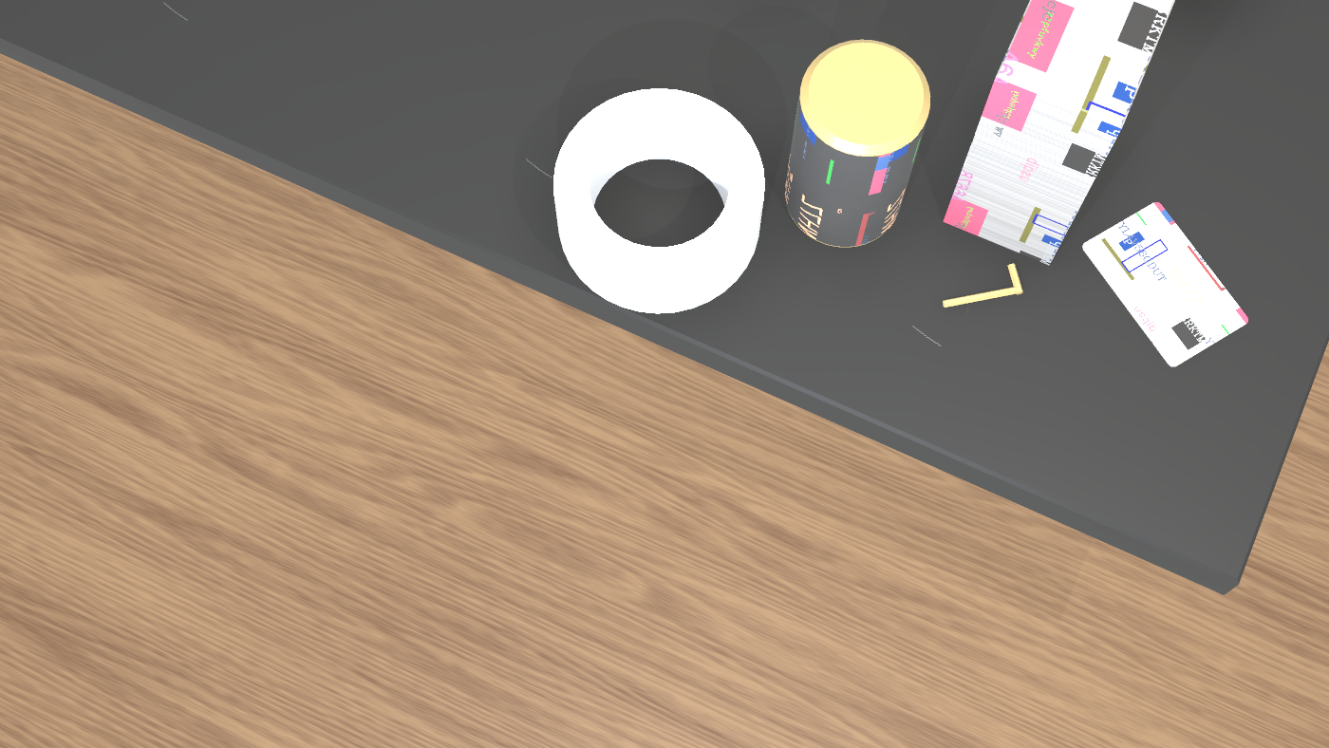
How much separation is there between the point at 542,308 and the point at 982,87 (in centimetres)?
79.7

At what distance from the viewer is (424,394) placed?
173.2 cm

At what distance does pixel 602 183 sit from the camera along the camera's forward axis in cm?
100.7

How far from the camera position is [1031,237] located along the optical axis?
38.40 inches

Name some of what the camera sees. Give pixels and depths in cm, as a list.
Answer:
- can [854, 141]: 88.6 cm
- card [1165, 284]: 99.2 cm

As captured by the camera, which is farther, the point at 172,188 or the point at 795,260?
the point at 172,188

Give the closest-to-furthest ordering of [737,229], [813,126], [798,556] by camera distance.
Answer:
1. [813,126]
2. [737,229]
3. [798,556]

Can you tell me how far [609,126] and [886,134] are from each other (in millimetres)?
164

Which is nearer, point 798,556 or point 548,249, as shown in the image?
point 548,249

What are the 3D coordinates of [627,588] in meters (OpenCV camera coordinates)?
(-0.035, 0.201, 1.669)

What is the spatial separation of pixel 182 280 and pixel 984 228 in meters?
1.022

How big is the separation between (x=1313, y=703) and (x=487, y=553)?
2.546 feet

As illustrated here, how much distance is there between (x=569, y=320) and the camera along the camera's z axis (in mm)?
1758

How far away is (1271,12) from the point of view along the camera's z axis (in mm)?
1051

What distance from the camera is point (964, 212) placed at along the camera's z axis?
3.223 feet

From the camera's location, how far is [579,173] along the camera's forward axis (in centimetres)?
96.1

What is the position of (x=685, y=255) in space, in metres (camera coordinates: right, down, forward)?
(0.011, -0.063, 0.945)

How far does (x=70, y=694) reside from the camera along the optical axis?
64.33 inches
